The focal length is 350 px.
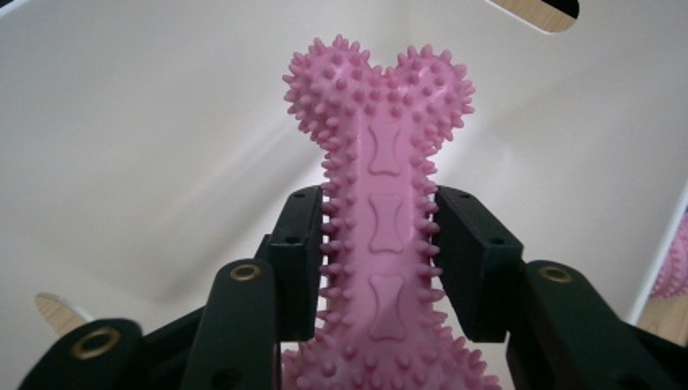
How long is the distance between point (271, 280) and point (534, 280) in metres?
0.049

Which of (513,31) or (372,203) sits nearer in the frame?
(372,203)

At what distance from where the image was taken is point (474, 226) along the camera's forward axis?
0.255ft

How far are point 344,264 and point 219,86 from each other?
150mm

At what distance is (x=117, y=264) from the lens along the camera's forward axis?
0.590 feet

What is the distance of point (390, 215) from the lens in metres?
0.081

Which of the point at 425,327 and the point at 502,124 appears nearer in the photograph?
the point at 425,327

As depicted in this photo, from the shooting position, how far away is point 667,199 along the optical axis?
10.1cm

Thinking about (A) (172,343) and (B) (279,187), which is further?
(B) (279,187)

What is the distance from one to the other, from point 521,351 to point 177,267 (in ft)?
0.647

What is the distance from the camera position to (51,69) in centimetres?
12.0

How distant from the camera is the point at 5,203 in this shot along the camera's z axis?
123 millimetres

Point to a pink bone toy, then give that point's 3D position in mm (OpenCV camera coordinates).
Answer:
(382,202), at (9, 2, 82)

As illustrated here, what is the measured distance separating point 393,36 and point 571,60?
0.398 ft

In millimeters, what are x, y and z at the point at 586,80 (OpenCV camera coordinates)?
(136, -64, 195)

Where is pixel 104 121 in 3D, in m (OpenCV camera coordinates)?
(-0.100, -0.031, 0.146)

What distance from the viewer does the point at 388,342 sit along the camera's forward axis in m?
0.073

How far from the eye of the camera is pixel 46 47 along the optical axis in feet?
0.378
